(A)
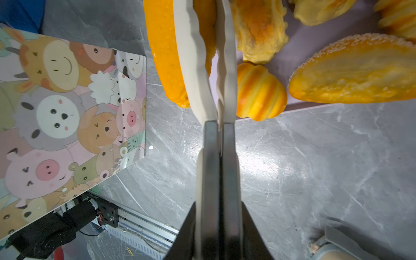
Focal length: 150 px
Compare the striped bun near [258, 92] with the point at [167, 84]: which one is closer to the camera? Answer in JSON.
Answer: {"answer": "point at [167, 84]"}
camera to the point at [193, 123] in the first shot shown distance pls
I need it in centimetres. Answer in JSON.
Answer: {"answer_cm": 27.7}
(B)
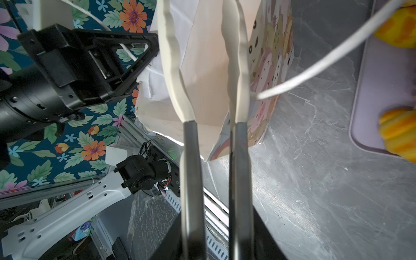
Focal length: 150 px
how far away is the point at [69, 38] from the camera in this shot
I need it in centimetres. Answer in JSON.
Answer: {"answer_cm": 13.1}
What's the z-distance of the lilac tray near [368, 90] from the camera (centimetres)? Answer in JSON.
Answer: {"answer_cm": 27.9}
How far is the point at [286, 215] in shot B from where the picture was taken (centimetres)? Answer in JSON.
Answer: {"answer_cm": 33.7}
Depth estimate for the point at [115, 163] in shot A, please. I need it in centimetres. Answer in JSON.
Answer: {"answer_cm": 26.3}
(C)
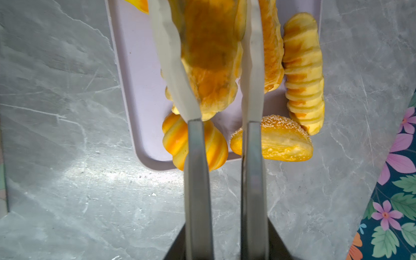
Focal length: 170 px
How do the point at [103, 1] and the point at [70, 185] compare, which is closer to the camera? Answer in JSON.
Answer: {"answer": "point at [103, 1]"}
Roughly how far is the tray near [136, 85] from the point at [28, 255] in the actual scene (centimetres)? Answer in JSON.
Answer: {"answer_cm": 26.0}
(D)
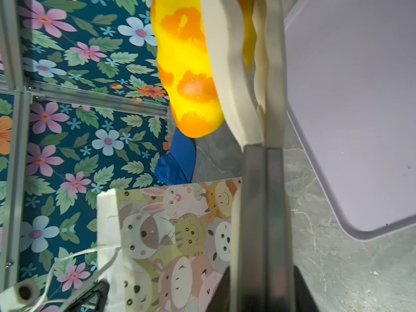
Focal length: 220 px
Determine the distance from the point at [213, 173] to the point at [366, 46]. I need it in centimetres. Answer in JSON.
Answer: {"answer_cm": 44.2}
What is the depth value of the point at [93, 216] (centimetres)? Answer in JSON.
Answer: {"answer_cm": 78.9}
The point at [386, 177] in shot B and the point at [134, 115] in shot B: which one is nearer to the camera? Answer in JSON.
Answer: {"answer": "point at [386, 177] in shot B"}
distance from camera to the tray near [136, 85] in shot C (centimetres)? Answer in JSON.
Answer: {"answer_cm": 22.2}
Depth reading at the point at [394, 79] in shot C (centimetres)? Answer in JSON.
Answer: {"answer_cm": 27.4}
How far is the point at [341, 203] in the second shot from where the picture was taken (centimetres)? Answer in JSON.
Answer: {"answer_cm": 29.3}
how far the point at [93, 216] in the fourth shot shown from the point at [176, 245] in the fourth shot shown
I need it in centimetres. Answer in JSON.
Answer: {"answer_cm": 58.8}
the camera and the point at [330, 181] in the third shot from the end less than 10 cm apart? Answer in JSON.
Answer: {"answer": false}
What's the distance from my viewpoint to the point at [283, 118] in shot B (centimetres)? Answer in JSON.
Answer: {"answer_cm": 34.8}
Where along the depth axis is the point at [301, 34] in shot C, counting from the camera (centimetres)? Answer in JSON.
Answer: {"answer_cm": 17.2}
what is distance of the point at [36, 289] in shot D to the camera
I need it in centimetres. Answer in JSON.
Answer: {"answer_cm": 39.0}
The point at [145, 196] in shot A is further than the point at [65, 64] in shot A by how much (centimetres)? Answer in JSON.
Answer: {"answer_cm": 20.4}
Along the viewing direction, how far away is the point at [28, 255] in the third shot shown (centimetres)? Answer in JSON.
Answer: {"answer_cm": 26.0}
